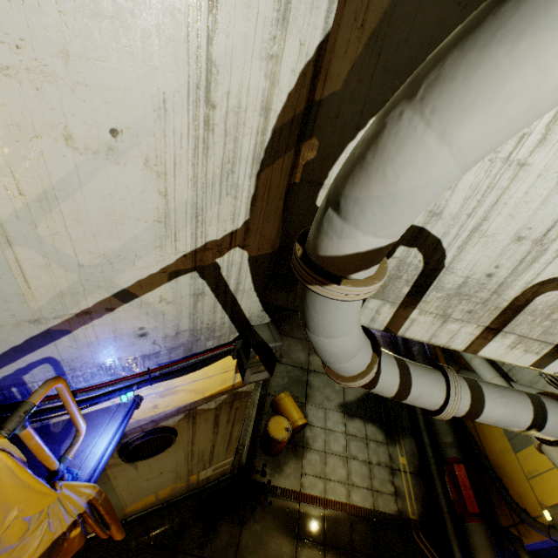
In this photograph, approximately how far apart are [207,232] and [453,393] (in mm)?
3203

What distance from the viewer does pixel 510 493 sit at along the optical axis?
8.19 meters

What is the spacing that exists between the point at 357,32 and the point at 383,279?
169 centimetres

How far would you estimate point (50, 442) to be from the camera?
2.94m

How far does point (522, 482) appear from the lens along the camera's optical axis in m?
7.93

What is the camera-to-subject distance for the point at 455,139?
44.3 inches

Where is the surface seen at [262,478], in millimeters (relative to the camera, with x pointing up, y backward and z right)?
(-5880, -8234, -476)

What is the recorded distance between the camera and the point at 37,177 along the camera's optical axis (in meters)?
1.70

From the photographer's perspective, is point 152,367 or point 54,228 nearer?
point 54,228

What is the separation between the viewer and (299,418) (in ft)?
29.7

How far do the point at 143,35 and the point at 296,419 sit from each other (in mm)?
9591

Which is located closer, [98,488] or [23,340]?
[23,340]

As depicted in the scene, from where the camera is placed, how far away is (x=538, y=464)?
7648mm

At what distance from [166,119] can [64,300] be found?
65.0 inches

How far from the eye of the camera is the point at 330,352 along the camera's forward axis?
93.6 inches

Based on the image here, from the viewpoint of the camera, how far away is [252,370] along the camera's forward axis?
146 inches

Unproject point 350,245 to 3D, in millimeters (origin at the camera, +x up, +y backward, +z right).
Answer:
(185, -1534, 391)

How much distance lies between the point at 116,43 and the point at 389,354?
345 centimetres

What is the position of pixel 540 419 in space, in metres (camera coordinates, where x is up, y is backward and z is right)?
(-1.64, -3.25, 3.04)

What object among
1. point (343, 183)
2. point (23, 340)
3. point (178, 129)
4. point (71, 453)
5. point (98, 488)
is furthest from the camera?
point (98, 488)

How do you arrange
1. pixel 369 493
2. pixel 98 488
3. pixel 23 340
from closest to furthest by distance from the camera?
pixel 23 340, pixel 98 488, pixel 369 493

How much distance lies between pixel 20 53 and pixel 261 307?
9.13ft

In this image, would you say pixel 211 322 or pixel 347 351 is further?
pixel 211 322
